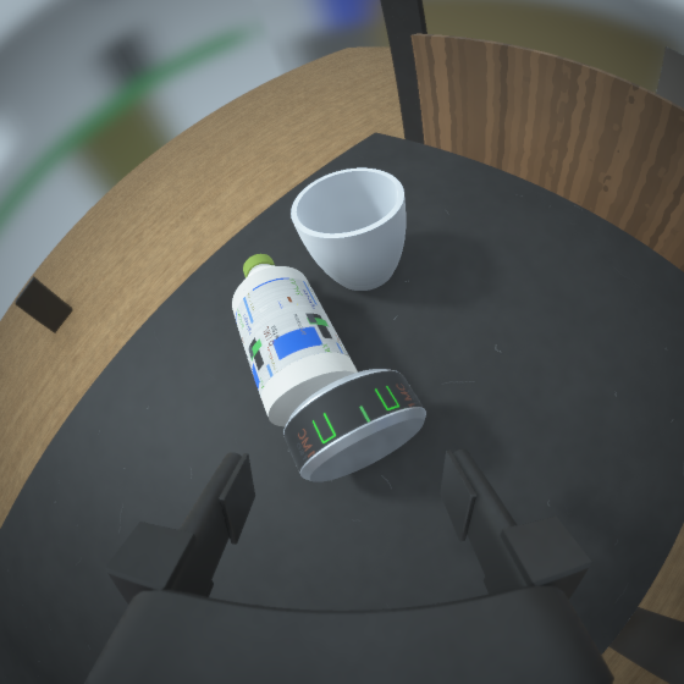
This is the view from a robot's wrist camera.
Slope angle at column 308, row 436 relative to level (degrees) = 31°
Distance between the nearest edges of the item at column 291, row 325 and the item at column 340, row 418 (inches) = 0.6 inches
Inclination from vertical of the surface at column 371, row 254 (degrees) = 5°
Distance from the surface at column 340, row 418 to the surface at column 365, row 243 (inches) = 5.1 inches
